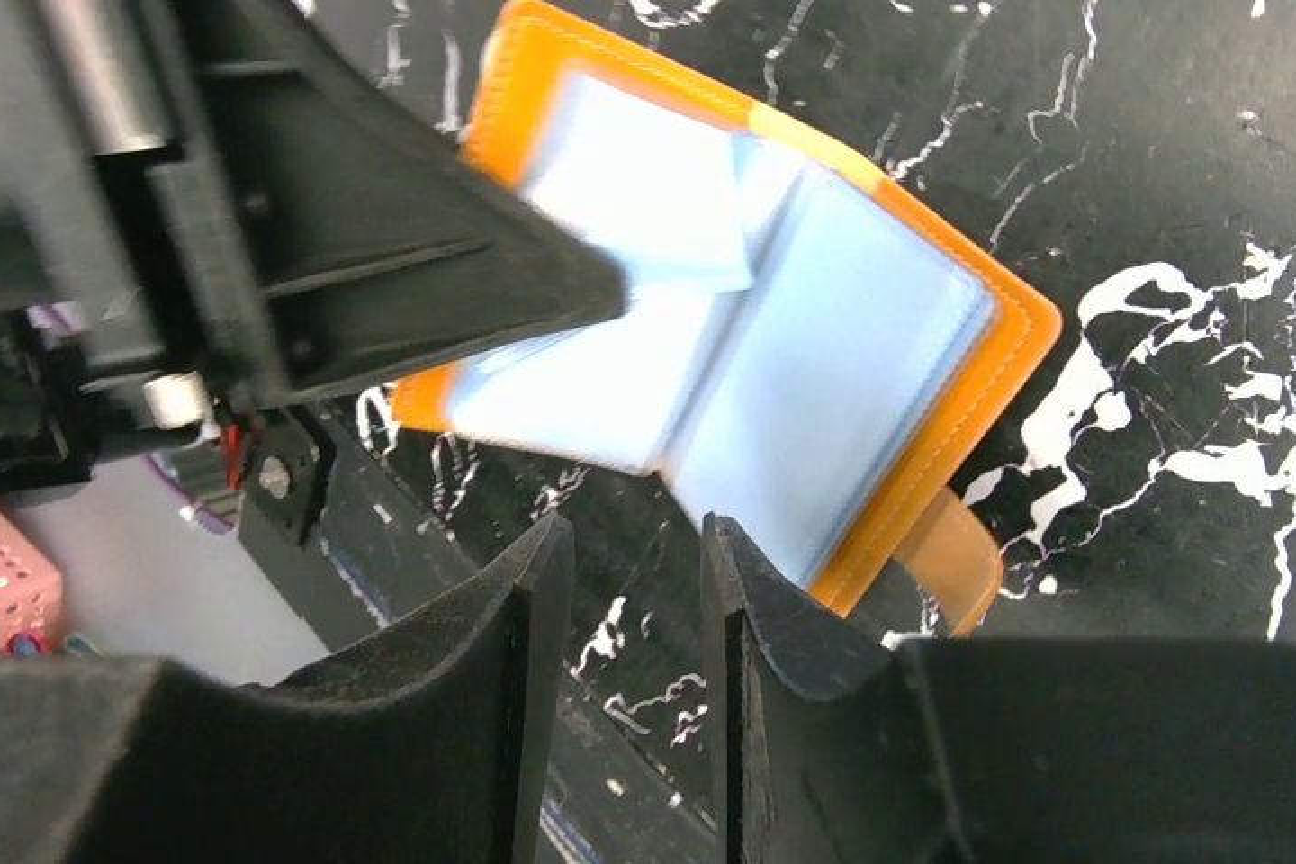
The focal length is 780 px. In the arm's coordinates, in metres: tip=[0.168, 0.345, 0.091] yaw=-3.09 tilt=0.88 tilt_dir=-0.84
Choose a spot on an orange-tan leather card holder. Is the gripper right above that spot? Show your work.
Orange-tan leather card holder: pixel (846, 360)
Going straight down, the gripper lands at: (769, 470)
Error right in the image ≈ 0.018 m
Error up in the image ≈ 0.028 m
Image right, in the arm's axes = (cos(yaw), sin(yaw)) = (cos(-3.09), sin(-3.09)) = (-0.999, -0.052)
Image up, in the arm's axes = (-sin(yaw), cos(yaw)) = (0.052, -0.999)
Move = error right × image right + error up × image up = 0.018 × (-0.999, -0.052) + 0.028 × (0.052, -0.999) = (-0.017, -0.029) m
Target = tip + move = (0.168, 0.345) + (-0.017, -0.029) = (0.151, 0.316) m
Length of the move = √((-0.017)² + (-0.029)²) = 0.034 m
Lined up (within 0.02 m)? 0.034 ≥ 0.02, so no
